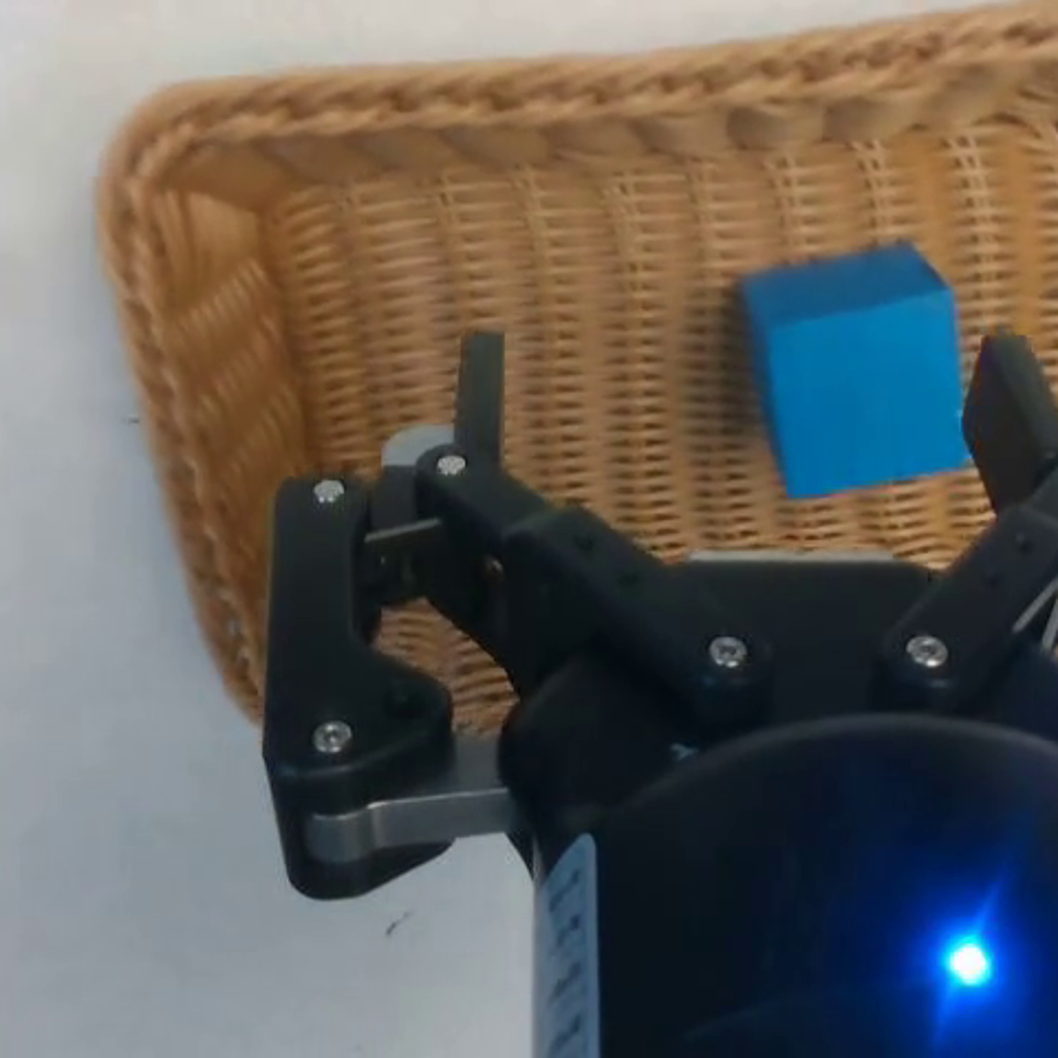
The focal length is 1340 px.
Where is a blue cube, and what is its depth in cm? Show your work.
Position in the image: (854, 366)
Edge pixels: (840, 262), (881, 483)
Span in the image = √((881 - 840)² + (483 - 262)²) = 225 px
Real span ≈ 6.3 cm
Distance from the camera = focal length · real span / span in the image = 1340 · 6.3 / 225 = 37.5 cm
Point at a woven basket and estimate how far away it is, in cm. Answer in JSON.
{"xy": [203, 287], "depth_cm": 35.7}
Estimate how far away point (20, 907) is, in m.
0.512
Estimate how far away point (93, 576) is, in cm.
44.6
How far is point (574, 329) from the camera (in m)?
0.397
